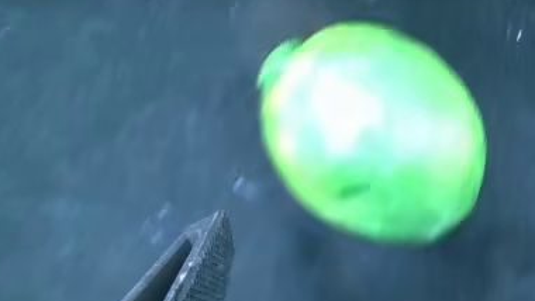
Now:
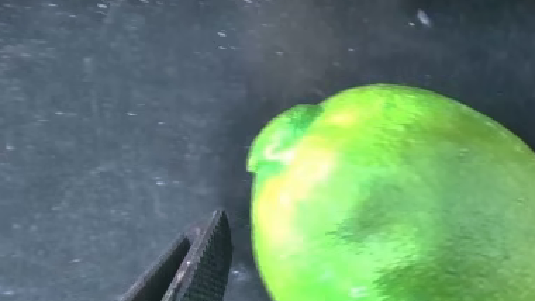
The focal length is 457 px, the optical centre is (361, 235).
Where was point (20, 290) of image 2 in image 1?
[86, 205]
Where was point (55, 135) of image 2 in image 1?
[118, 82]
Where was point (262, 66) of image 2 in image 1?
[264, 28]
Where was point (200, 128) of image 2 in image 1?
[221, 74]
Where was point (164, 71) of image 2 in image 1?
[196, 33]
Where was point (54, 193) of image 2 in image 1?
[115, 126]
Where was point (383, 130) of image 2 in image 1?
[344, 39]
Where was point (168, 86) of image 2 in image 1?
[199, 44]
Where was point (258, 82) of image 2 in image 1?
[261, 39]
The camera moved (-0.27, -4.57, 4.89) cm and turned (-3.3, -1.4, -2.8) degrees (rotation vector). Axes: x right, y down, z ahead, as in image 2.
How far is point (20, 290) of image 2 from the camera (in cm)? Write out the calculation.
Same point in image 1: (86, 205)
Lens distortion: small
Corrected for the turn = (86, 205) rotated by (3.3, 1.4, 2.8) degrees = (102, 166)
Disparity in y = 166 − 290 = -124 px
Pixels from centre = 166 − 235 = -69 px
Depth = (focal length × move down − pixels from centre × move ahead) / disparity = (457 × (-4.57) − (-69) × 4.89) / (-124) = (-2088.49 − (-337.41)) / (-124) = -1751.08 / (-124) = 14.1 cm
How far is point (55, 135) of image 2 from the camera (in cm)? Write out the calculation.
Same point in image 1: (118, 82)
Lens distortion: small
Corrected for the turn = (118, 82) rotated by (3.3, 1.4, 2.8) degrees = (135, 43)
Disparity in y = 43 − 135 = -92 px
Pixels from centre = 43 − 235 = -192 px
Depth = (focal length × move down − pixels from centre × move ahead) / disparity = (457 × (-4.57) − (-192) × 4.89) / (-92) = (-2088.49 − (-938.88)) / (-92) = -1149.61 / (-92) = 12.5 cm
